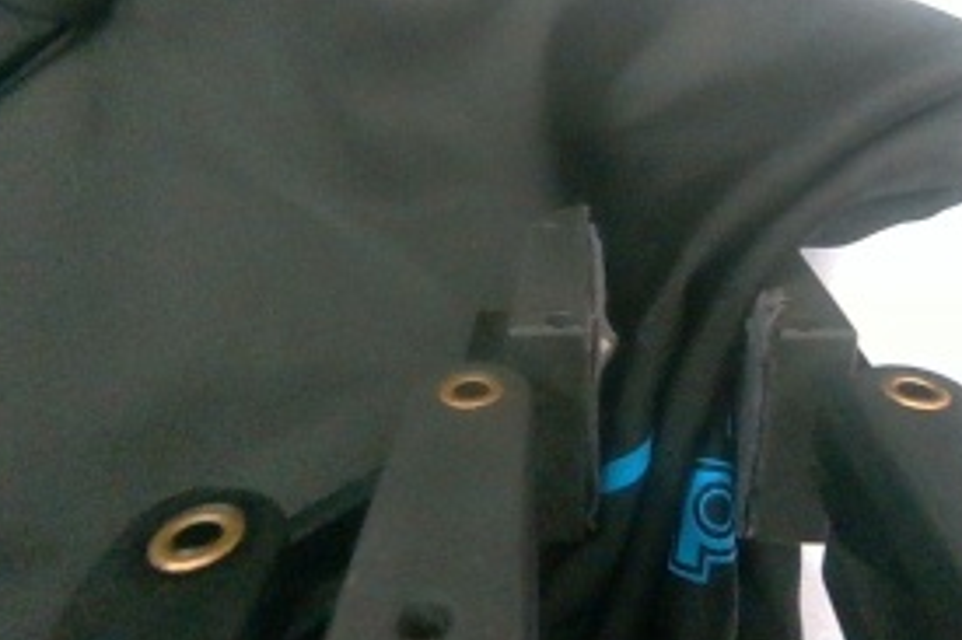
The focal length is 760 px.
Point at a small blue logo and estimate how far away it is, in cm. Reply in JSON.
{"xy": [704, 550], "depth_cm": 8.5}
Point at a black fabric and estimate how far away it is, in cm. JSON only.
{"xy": [432, 43], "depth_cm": 13.2}
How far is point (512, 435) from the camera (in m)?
0.061
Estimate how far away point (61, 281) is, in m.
0.126
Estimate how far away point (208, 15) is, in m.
0.143
